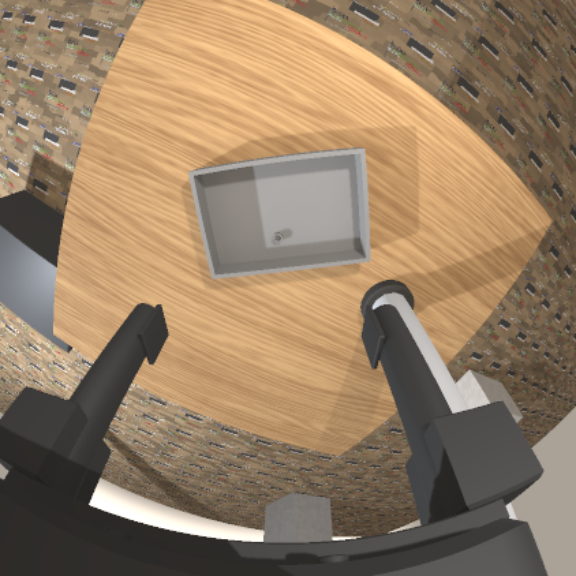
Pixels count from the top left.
### How far is the spot at (225, 38) from the fingertips, broken down into sideways, up-down and forward-back? Use a full sentence.
Head 71 millimeters to the left, 217 millimeters up and 306 millimeters forward.

### how far should the hand go to the side and up or down to be in front of the spot at (346, 137)
Use a full sentence.
Move 92 millimeters to the right and 75 millimeters up to align with the spot at (346, 137).

### Measured only along the gripper's pointing direction, how far away from the fingertips is the tray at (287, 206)? Tell me briefly.
Close to 302 millimeters.

### For a straight-on approach to the spot at (486, 179), what lateral and vertical repositioning does the gripper need first? Use a full sentence.
The move is 332 millimeters to the right and 35 millimeters up.

### How far forward along the gripper's pointing direction does the spot at (486, 179) sit relative to the gripper's fingertips? Tell me briefly.
I'd say 300 millimeters.

### Is the spot at (346, 137) still farther away than 700 millimeters along the line the tool tip is pointing? Write 1 for yes and 0 for no.
0

### which way to nudge the arm for the tray, left or right
Tell me briefly.
That's right.

